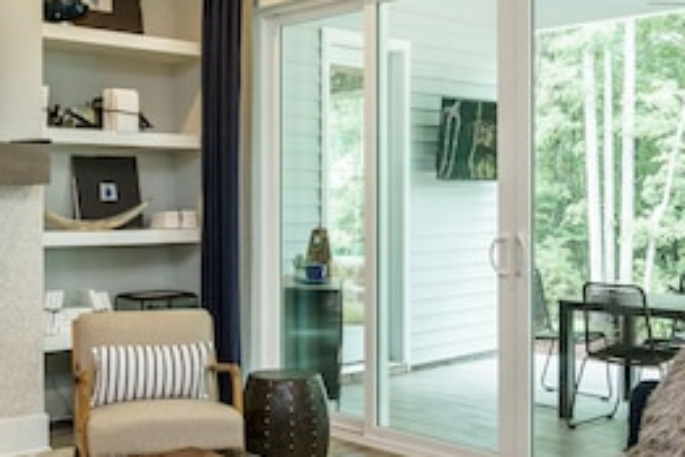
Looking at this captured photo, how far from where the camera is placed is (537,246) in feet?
14.7

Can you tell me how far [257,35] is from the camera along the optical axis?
18.4 feet

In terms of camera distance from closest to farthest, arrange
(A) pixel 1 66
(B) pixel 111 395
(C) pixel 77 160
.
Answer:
(B) pixel 111 395, (A) pixel 1 66, (C) pixel 77 160

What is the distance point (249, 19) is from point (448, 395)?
2.35 m

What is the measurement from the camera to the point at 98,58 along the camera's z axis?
5.80 metres

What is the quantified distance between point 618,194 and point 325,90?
1.89 metres

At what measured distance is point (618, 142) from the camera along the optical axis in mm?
4192

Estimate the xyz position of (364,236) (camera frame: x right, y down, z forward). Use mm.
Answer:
(108, 39, 5178)

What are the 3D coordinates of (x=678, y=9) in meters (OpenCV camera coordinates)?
(1.33, -0.88, 4.02)

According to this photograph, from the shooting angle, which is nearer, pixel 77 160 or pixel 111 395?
pixel 111 395

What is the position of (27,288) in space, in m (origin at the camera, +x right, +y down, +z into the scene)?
(-1.61, 0.31, 4.88)

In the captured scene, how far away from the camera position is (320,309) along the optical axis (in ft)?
18.2

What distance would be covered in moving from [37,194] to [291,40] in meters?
1.72

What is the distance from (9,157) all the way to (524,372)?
2.63 meters

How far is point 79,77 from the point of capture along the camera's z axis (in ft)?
18.8

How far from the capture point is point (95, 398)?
13.2 ft

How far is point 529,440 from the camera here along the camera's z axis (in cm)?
447

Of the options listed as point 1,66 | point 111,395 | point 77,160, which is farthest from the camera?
point 77,160

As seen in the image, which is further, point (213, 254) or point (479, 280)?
point (213, 254)

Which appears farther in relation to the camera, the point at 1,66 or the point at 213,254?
the point at 213,254

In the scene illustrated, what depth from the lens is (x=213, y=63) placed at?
5.70 m

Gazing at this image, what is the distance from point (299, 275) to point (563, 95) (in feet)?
6.43

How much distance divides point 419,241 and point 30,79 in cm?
215
